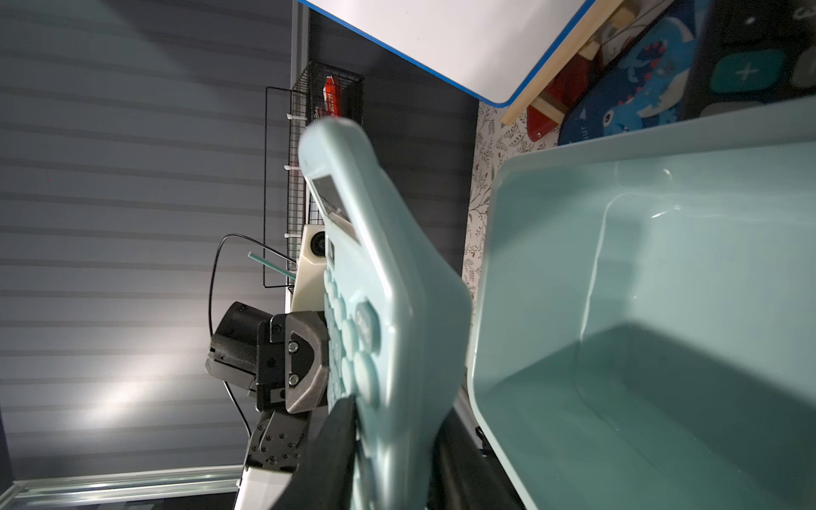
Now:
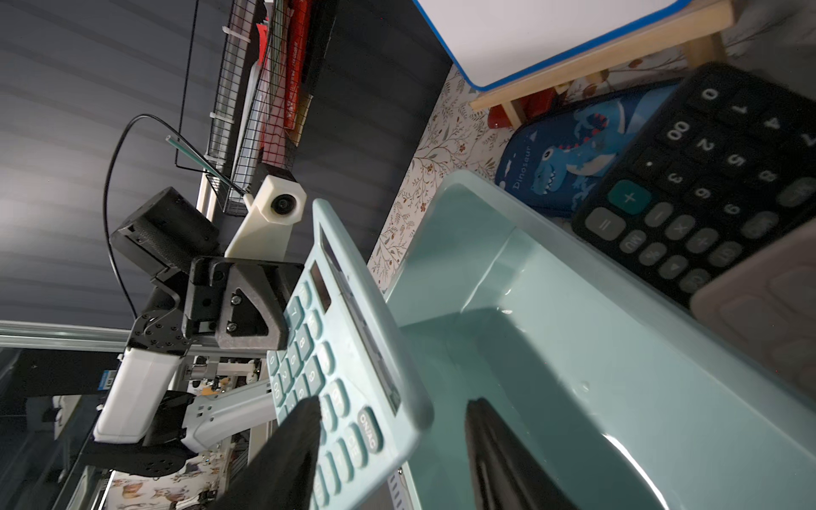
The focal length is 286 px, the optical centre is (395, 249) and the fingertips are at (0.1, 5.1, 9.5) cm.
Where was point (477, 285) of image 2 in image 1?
[588, 294]
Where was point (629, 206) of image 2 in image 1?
[753, 82]
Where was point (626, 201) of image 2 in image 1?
[744, 78]
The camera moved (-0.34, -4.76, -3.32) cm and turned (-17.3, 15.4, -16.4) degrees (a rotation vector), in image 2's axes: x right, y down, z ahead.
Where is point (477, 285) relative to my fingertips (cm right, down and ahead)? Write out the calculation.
Same point in image 1: (588, 294)
Lens distortion: small
With the camera's turn undone = (588, 294) rotated by (17.3, -15.4, 16.4) degrees = (483, 243)
Shift in y = 243 − 285 = -42 px
Pixels from centre = 243 − 249 = -6 px
Depth = (focal length × move down − pixels from centre × move ahead) / shift = (286 × (-4.76) − (-6) × (-3.32)) / (-42) = (-1361.36 − 19.92) / (-42) = -1381.28 / (-42) = 32.9 cm
Right of the camera ≈ 9.4 cm
Down from the camera ≈ 3.8 cm
From the fingertips = (right, down, depth) − fingertips = (9.4, 3.8, 32.9) − (0.1, 5.1, 9.5) = (9.3, -1.3, 23.4) cm
Between the fingers? no
